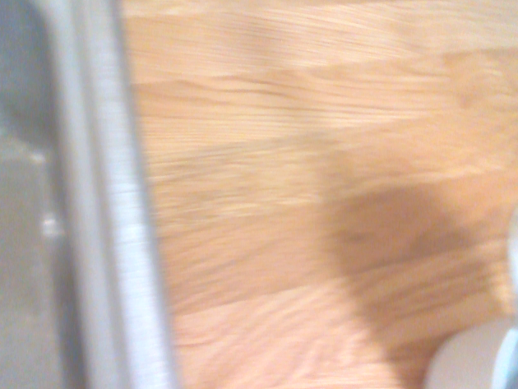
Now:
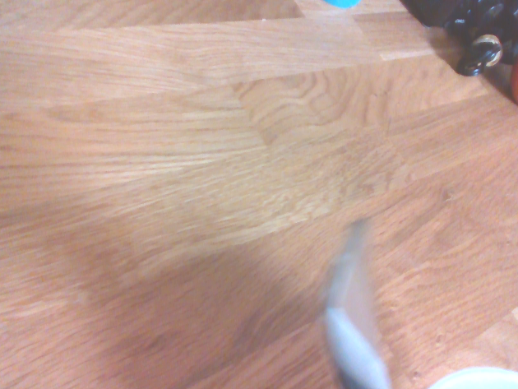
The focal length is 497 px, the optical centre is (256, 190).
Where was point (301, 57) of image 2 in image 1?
[509, 31]
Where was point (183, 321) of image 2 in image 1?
[378, 227]
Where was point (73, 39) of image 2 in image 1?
[330, 12]
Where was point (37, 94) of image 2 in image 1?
[303, 56]
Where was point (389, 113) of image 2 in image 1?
out of view
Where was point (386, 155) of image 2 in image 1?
out of view
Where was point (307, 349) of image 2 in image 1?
[460, 265]
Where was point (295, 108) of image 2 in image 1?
[493, 78]
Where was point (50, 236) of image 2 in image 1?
[304, 157]
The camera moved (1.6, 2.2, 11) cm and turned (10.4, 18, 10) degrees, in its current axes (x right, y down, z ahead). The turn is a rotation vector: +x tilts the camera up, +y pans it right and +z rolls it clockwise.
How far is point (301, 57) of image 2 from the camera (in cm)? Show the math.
Same point in image 1: (509, 31)
Lens distortion: small
With the camera's turn undone = (509, 31) rotated by (-10.4, -18, -10) degrees = (309, 113)
Disparity in y = 113 − 57 = 56 px
Pixels from centre = 113 − 190 = -77 px
Depth = (focal length × move down − pixels from centre × move ahead) / disparity = (497 × 2.2 − (-77) × 11) / 56 = (1093.4 − (-847)) / 56 = 1940.4 / 56 = 34.6 cm
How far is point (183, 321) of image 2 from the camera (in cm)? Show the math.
Same point in image 1: (378, 227)
Lens distortion: small
With the camera's turn undone = (378, 227) rotated by (-10.4, -18, -10) degrees = (233, 309)
Disparity in x = 233 − 183 = 50 px
Pixels from centre = 233 − 256 = -23 px
Depth = (focal length × move right − pixels from centre × move ahead) / disparity = (497 × 1.6 − (-23) × 11) / 50 = (795.2 − (-253)) / 50 = 1048.2 / 50 = 21.0 cm
